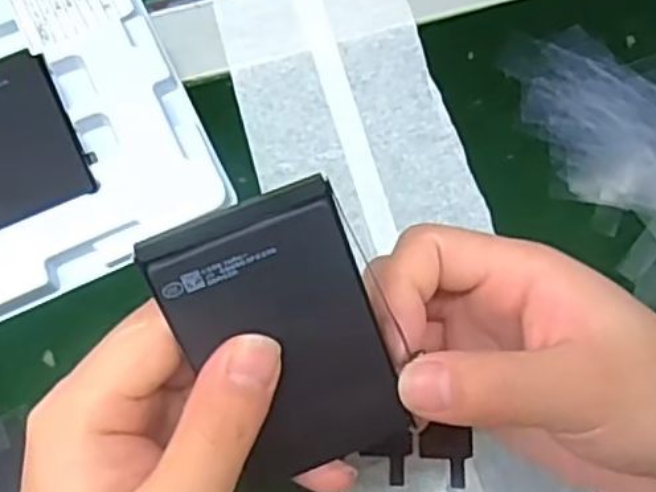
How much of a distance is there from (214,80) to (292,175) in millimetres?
60

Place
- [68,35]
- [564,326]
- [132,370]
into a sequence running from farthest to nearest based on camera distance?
[68,35] → [564,326] → [132,370]

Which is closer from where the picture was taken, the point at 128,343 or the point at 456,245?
the point at 128,343

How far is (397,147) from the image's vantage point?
349 millimetres

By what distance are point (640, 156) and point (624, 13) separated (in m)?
0.07

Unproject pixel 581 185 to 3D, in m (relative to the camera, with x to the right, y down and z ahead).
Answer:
(0.108, -0.026, 0.339)

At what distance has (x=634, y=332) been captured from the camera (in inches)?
8.75

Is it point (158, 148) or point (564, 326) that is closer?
point (564, 326)

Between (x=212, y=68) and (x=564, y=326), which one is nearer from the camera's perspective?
(x=564, y=326)

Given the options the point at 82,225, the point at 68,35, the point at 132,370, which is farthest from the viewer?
the point at 68,35

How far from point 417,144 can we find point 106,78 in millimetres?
140

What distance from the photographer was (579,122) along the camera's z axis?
1.148ft

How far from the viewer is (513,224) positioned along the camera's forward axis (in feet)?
1.09

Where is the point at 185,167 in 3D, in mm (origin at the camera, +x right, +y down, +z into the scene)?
(-60, -33, 335)

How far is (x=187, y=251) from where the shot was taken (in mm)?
190

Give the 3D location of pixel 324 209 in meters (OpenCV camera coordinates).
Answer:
(-0.001, -0.009, 0.191)

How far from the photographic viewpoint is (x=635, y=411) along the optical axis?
0.690 ft

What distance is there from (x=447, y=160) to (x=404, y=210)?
31mm

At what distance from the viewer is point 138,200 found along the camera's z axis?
327mm

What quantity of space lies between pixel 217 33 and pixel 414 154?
0.356 feet

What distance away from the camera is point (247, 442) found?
0.19 meters

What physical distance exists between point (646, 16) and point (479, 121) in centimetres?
9.8

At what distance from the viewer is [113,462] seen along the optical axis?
0.20 metres
